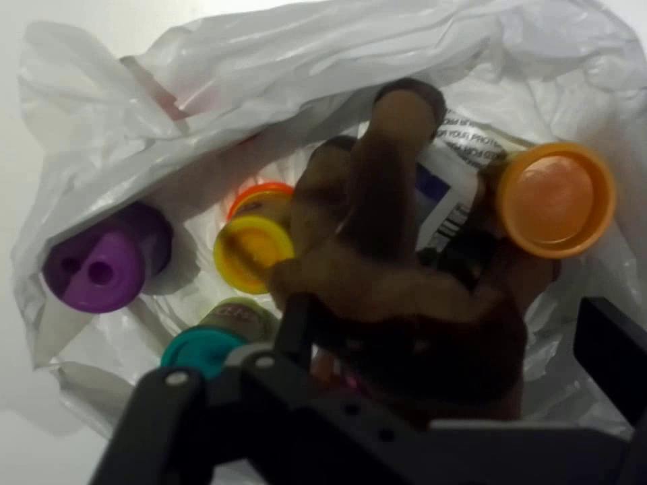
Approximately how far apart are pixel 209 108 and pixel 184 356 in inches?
4.71

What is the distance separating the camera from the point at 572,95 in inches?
7.99

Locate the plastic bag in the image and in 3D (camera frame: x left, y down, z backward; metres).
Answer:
(337,54), at (-0.006, -0.075, -0.197)

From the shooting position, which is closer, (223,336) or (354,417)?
(354,417)

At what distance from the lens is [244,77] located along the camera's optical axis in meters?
0.198

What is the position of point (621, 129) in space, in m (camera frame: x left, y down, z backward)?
(-0.121, -0.046, -0.194)

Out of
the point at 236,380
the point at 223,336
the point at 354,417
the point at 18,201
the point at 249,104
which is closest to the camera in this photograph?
the point at 354,417

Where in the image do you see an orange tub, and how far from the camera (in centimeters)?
(555, 200), 20.9 centimeters

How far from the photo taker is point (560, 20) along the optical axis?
0.180 meters

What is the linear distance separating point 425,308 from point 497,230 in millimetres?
85

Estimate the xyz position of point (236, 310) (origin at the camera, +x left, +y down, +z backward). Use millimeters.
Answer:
(47, 37, -272)

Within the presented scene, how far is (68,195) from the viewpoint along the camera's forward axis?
0.206m

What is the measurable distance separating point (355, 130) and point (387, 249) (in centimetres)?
10.3

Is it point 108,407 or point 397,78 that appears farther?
point 108,407

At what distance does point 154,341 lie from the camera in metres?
0.267

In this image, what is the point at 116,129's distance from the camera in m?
0.191

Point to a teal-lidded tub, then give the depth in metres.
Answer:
(199,349), 0.243 metres

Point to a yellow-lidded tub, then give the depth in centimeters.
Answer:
[254, 254], 22.5 centimeters

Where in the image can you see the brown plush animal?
[383,282]

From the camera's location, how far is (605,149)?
0.203 m

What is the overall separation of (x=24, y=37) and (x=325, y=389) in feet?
0.842

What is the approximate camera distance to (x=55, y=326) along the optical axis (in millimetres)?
242
